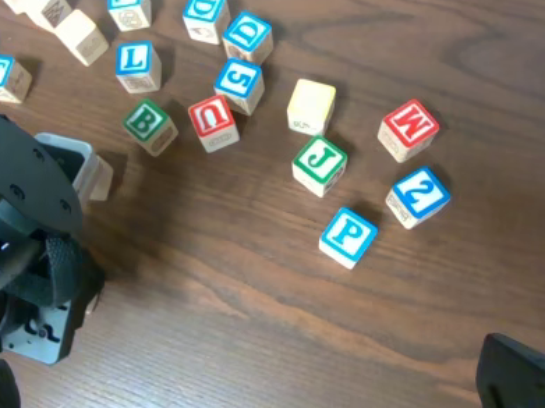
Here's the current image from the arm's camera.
<question>How much space is there between your fingertips and the blank yellow cube at x=311, y=106 in cm? A rough figure will do. Format: JSON</question>
<answer>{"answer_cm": 28}</answer>
